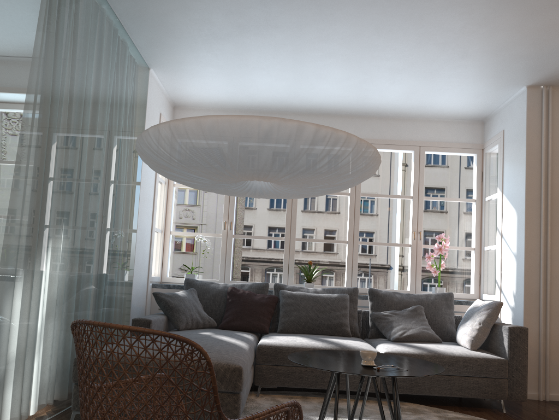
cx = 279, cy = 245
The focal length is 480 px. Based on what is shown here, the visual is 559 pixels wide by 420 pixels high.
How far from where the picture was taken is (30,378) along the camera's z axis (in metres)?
2.63

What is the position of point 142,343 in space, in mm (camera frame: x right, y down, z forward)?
(-413, 293, 1453)

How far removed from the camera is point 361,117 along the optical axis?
537cm

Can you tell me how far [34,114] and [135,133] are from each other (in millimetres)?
1664

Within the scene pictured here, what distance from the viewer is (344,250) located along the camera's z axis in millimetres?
58910

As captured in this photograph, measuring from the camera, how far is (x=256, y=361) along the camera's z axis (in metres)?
3.68

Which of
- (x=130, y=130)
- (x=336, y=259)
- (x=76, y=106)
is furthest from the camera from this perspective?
(x=336, y=259)

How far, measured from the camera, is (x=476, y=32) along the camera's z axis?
355 centimetres

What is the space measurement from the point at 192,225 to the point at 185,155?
61697 millimetres

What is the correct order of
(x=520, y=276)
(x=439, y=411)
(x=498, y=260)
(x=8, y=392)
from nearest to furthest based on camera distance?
(x=8, y=392) < (x=439, y=411) < (x=520, y=276) < (x=498, y=260)

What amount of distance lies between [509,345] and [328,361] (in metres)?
1.83

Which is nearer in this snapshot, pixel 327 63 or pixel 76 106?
pixel 76 106

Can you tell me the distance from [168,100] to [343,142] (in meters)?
3.33

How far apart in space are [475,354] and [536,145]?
2022 millimetres

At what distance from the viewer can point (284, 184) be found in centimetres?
279

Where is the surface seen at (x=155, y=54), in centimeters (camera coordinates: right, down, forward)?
(-107, -166, 417)

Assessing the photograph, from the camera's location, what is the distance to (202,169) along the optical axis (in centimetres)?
262

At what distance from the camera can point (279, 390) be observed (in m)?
3.97

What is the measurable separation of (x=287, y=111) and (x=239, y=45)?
1492 millimetres

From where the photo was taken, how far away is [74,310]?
10.3 ft

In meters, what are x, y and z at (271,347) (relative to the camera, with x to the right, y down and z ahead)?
(-0.06, 0.77, 3.68)
